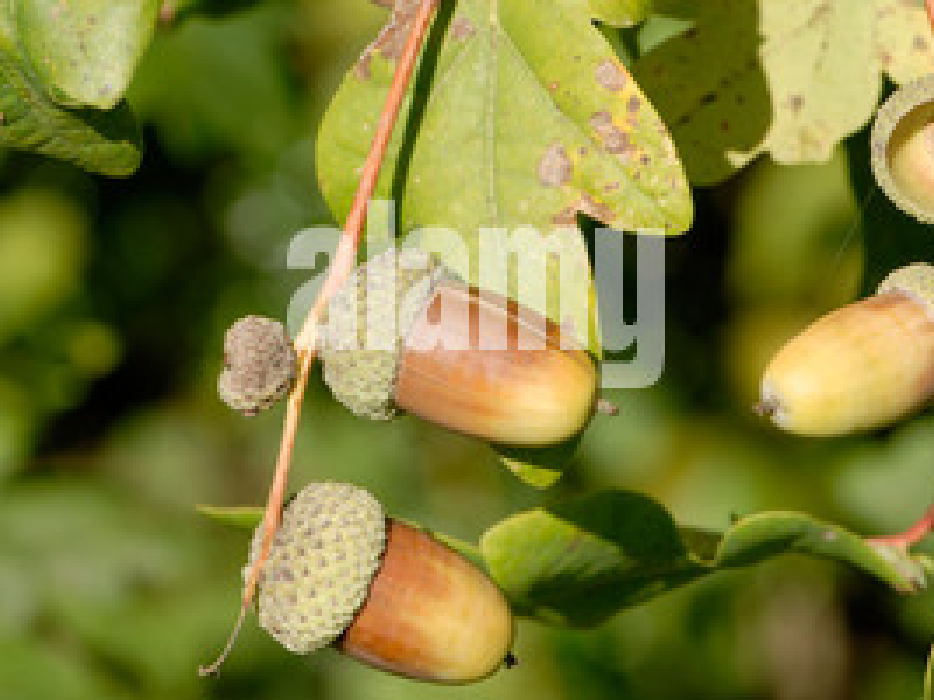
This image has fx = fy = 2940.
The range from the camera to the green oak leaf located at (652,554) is 34.3 centimeters.
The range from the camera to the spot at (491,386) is 30.8 centimeters.
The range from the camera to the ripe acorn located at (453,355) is 31.1 centimeters.
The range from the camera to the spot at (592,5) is 32.2 centimeters.
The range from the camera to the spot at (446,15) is 32.9 centimeters.
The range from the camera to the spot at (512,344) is 31.0 centimeters.
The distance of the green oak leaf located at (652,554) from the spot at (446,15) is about 6.7 centimeters.
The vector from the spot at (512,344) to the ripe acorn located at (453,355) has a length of 0.6 centimeters.
